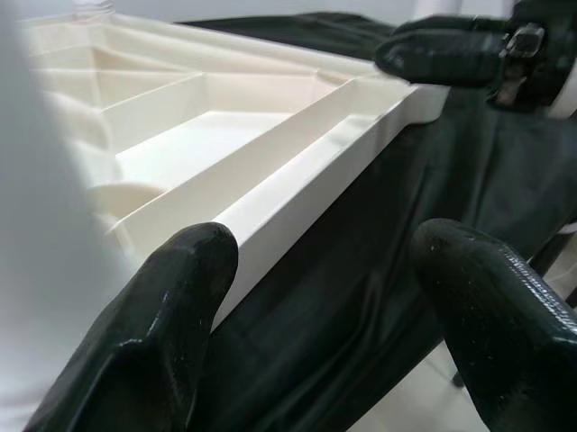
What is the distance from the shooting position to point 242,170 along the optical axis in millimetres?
175

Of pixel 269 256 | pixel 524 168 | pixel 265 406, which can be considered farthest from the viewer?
pixel 524 168

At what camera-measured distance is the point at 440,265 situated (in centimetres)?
8.4

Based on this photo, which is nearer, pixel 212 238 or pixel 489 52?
pixel 212 238

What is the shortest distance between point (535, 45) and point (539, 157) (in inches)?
4.60

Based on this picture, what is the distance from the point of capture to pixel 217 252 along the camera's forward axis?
0.281 ft

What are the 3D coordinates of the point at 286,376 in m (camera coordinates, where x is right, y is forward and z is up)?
(-0.002, 0.134, -0.060)

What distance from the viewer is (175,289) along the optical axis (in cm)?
6.4

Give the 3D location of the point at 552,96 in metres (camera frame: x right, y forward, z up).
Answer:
(0.132, 0.184, 0.060)

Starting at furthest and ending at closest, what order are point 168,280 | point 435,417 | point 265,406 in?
point 435,417 → point 265,406 → point 168,280

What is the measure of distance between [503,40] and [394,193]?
9.6 centimetres

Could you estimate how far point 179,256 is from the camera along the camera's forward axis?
0.073 m

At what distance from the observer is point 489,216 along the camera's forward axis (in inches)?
8.29

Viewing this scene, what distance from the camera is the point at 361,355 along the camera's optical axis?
0.145 m

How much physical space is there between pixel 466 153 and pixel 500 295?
0.749 ft

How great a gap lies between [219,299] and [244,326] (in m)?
0.064

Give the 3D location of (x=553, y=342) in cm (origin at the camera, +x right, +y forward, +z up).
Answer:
(4.0, 5.5, -1.9)

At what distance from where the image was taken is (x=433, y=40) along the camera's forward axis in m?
0.190

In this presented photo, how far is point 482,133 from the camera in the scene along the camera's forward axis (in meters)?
0.293

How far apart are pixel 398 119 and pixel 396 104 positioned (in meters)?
0.016

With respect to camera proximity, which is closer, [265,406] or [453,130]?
[265,406]

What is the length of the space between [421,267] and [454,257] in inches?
0.65
